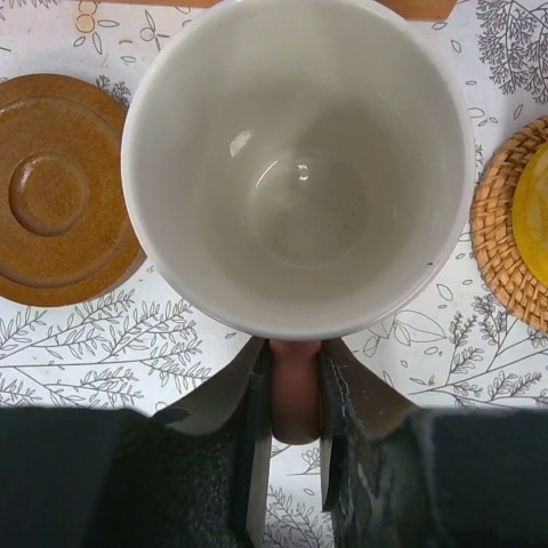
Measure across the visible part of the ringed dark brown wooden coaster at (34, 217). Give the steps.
True size ≈ 10.7 cm
Opposite edges: (21, 77), (50, 305)
Size in pixels = √((50 - 21)² + (305 - 77)²) = 230 px
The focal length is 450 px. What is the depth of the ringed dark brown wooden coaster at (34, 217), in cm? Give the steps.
Distance from the camera = focal length × true size / size in pixels = 450 × 10.7 / 230 = 20.9 cm
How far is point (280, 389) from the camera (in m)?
0.120
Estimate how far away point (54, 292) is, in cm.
21.1
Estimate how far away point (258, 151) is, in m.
0.149
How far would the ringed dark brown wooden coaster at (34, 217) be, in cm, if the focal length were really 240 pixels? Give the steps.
Distance from the camera = focal length × true size / size in pixels = 240 × 10.7 / 230 = 11.2 cm
